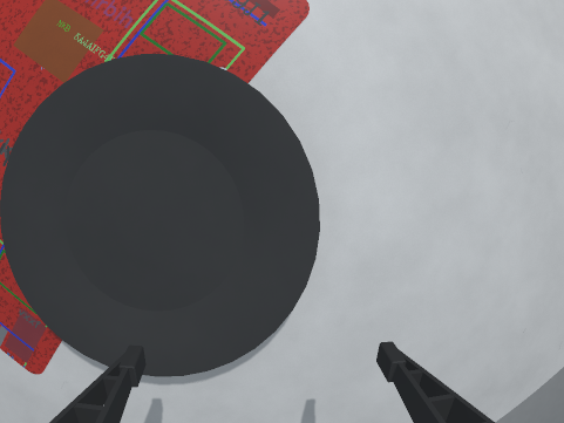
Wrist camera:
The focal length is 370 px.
The plate near 160,213 to the spot at pixel 102,281, how far (centimeters)? Number only.
6
Could you tell me how far apart the spot at pixel 298,56 and the spot at pixel 421,27 really are (centimeters)? Number only.
9
Of the plate near 160,213 and the spot at pixel 557,140, which sits deeper in the scene?
spot at pixel 557,140
How far does the camera sit from the spot at pixel 298,56 (centimeters)? Number only.
20
